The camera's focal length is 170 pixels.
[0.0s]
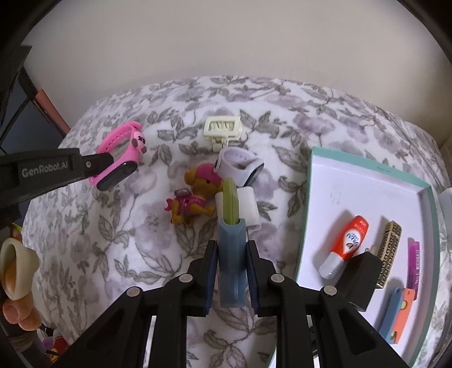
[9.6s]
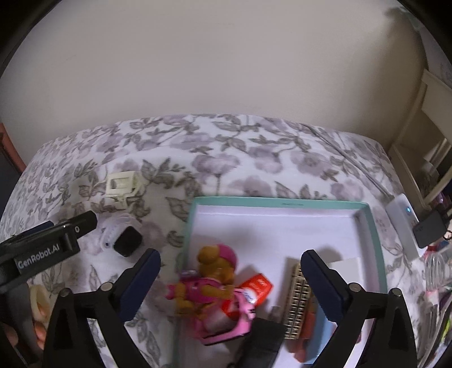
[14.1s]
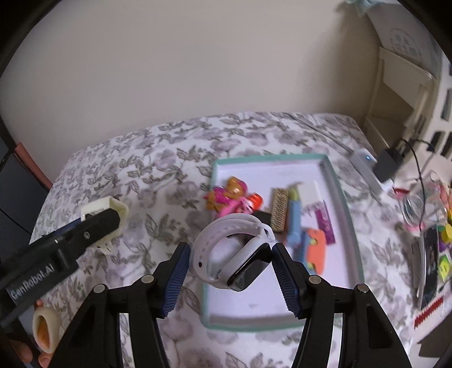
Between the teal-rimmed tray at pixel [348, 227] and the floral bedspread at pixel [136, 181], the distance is 460 mm.
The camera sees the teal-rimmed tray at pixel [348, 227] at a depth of 232 mm.
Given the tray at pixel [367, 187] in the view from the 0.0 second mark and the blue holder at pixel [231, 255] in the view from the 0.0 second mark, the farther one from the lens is the tray.
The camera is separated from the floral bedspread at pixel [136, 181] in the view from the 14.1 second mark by 384 mm.
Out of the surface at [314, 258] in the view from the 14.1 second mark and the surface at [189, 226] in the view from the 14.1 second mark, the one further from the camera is the surface at [189, 226] in the view from the 14.1 second mark.
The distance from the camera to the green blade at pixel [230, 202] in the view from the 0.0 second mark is 113 mm.
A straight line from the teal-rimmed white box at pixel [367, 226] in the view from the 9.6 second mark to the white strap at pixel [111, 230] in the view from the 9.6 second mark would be 346 mm long.
